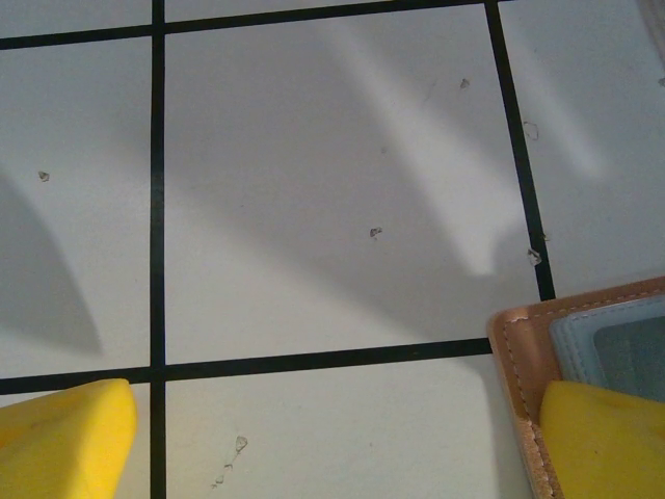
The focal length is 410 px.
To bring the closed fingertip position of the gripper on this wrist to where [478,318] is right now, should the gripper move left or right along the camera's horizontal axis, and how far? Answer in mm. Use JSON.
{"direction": "right", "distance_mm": 36}

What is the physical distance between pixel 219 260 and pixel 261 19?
0.243ft

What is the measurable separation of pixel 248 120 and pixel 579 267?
0.317 ft

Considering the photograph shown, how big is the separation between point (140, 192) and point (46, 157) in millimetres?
31

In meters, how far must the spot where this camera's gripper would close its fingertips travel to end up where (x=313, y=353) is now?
0.014

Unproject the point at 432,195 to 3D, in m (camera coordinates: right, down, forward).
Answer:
(0.027, -0.015, 0.110)

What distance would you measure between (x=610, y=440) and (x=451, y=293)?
0.144 ft

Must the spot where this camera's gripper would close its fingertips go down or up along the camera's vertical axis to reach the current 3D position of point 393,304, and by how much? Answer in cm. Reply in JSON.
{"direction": "up", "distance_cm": 2.1}

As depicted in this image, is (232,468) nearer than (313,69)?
Yes

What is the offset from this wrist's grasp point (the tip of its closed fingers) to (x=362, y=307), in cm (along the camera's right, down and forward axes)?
(0.7, -2.0, 1.1)

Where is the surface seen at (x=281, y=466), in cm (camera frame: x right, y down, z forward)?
(-1.2, 5.1, 9.8)

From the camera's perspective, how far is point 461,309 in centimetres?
10.3

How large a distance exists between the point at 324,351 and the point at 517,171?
0.231 ft

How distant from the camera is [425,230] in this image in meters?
0.108

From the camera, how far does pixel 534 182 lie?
0.109 meters

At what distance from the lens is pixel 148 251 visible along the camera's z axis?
0.109 m

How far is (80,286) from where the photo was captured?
108 millimetres

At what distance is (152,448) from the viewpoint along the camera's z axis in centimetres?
9.9

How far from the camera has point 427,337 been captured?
0.102 meters

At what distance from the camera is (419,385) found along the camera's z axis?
100mm

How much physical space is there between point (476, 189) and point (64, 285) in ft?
0.368

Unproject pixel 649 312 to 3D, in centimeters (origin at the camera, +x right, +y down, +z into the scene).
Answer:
(7.7, 1.5, 9.8)

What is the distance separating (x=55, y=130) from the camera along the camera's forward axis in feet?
0.384
